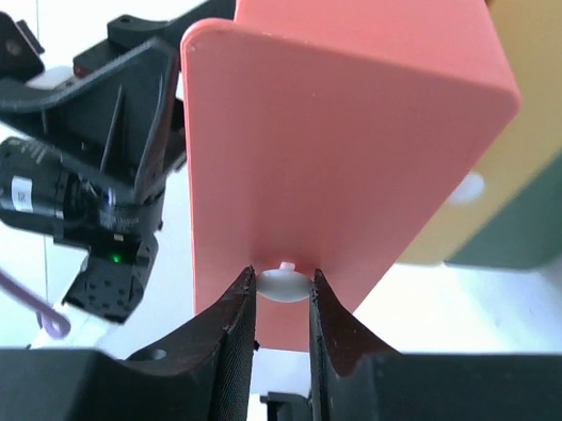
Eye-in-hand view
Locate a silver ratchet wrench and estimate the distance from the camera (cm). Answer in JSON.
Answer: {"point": null, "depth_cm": null}
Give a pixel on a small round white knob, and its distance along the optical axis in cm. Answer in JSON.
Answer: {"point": [283, 282], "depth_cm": 13.7}
